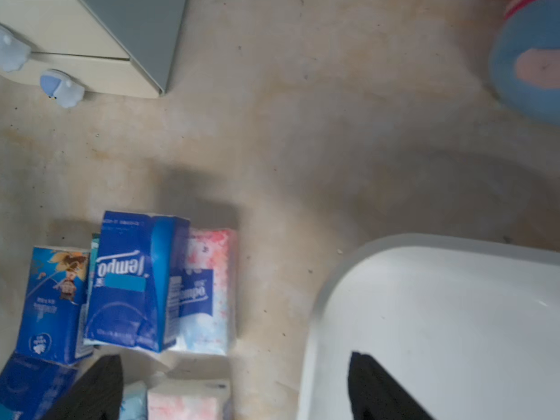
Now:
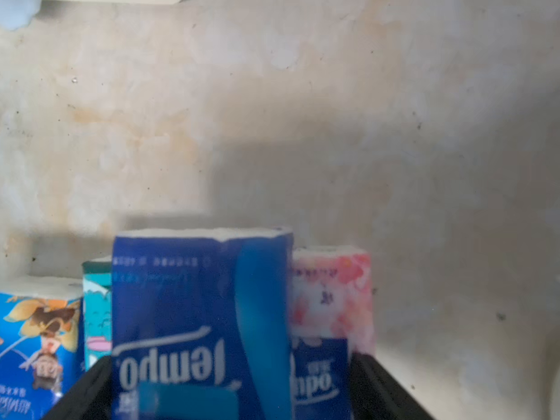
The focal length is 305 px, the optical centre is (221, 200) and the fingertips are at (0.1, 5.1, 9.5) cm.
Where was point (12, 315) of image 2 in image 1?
[52, 259]
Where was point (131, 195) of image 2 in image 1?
[123, 201]
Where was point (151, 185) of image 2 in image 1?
[135, 196]
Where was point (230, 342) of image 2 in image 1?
[146, 257]
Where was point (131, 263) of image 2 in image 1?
[110, 222]
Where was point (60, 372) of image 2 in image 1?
[75, 290]
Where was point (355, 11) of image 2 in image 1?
[247, 108]
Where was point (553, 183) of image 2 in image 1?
[337, 201]
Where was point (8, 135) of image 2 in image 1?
[56, 165]
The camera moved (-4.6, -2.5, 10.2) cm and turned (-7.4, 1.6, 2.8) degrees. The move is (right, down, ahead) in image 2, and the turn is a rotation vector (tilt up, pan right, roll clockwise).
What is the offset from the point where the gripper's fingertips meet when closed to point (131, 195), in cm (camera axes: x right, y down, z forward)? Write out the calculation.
Match in image 1: (123, 201)
Lens distortion: small
With the camera's turn undone = (123, 201) rotated by (7.4, -1.6, -2.8) degrees = (112, 166)
Parallax in y = 166 - 195 = -29 px
Pixels from centre = 166 - 200 = -34 px
Depth = (focal length * move down - pixels from centre * move ahead) / parallax = (305 * (-2.5) - (-34) * 10.2) / (-29) = (-762.5 - (-346.8)) / (-29) = -415.7 / (-29) = 14.3 cm
Right of the camera = (x - centre x) * depth / focal length = (131 - 221) * 14.3 / 305 = -4.2 cm
Down from the camera = (y - centre y) * depth / focal length = (195 - 200) * 14.3 / 305 = -0.2 cm
Offset = (right, down, depth) - fingertips = (-4.2, -0.2, 14.3) - (0.1, 5.1, 9.5) = (-4.3, -5.3, 4.8) cm
Between the fingers? no
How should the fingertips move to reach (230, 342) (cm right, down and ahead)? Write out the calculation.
Match in image 1: (146, 257)
Lens distortion: small
With the camera's turn undone = (146, 257) rotated by (7.4, -1.6, -2.8) degrees = (140, 221)
Parallax in y = 221 - 342 = -121 px
Pixels from centre = 221 - 200 = 21 px
Depth = (focal length * move down - pixels from centre * move ahead) / parallax = (305 * (-2.5) - 21 * 10.2) / (-121) = (-762.5 - 214.2) / (-121) = -976.7 / (-121) = 8.1 cm
Right of the camera ≈ 0.2 cm
Down from the camera ≈ 3.5 cm
Offset = (right, down, depth) - fingertips = (0.2, 3.5, 8.1) - (0.1, 5.1, 9.5) = (0.1, -1.6, -1.4) cm
Between the fingers? no
